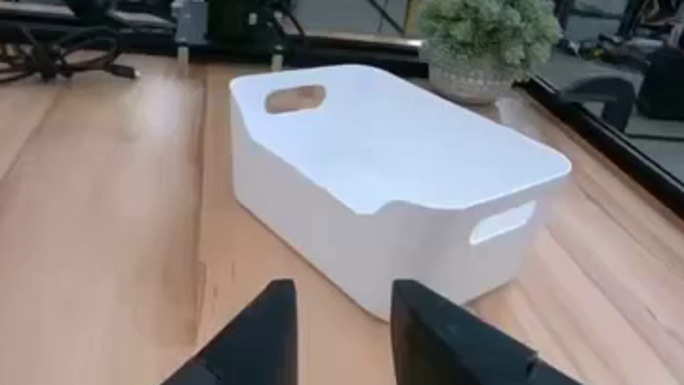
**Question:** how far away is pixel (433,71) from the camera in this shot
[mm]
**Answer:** 688 mm.

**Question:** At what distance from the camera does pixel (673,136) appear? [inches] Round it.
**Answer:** 135 in.

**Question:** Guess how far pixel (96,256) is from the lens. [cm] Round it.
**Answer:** 35 cm.

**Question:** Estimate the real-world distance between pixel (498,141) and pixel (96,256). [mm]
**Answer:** 262 mm.

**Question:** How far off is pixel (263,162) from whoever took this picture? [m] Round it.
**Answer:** 0.39 m.

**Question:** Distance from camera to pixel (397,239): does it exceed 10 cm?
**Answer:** Yes.

